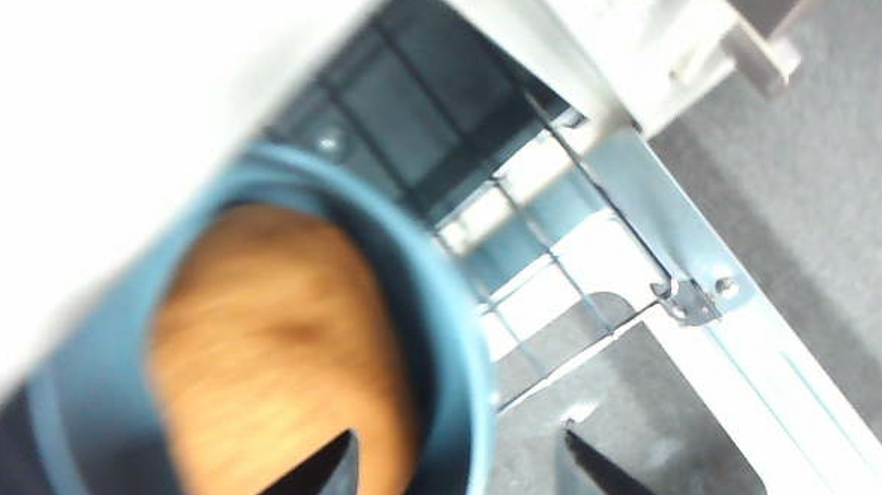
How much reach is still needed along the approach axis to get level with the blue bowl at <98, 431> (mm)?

Roughly 36 mm.

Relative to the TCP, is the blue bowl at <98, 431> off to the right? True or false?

False.

